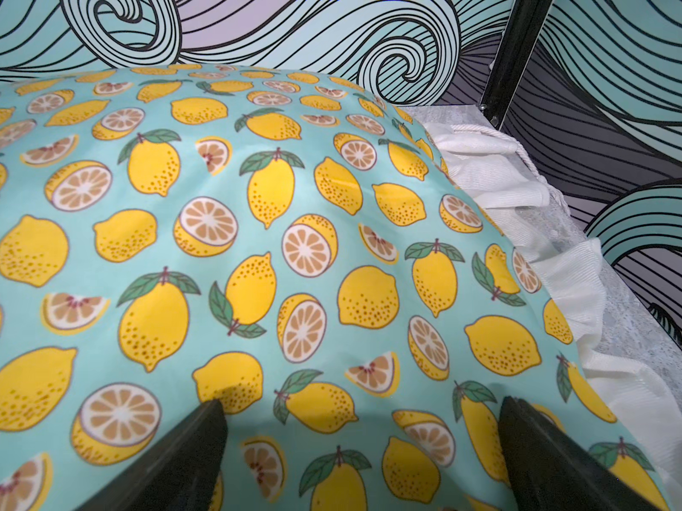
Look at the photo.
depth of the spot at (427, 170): 14.8 cm
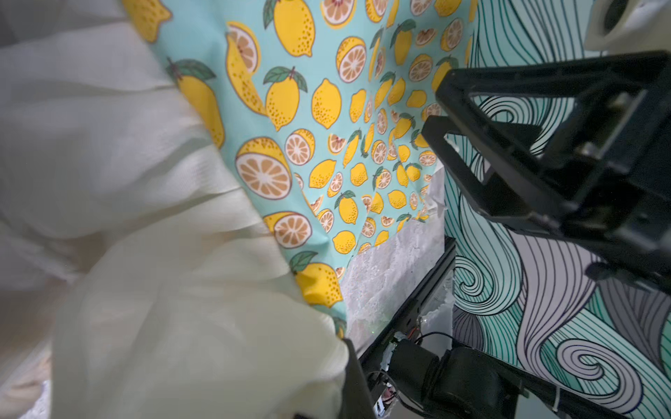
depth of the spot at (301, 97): 13.7 cm
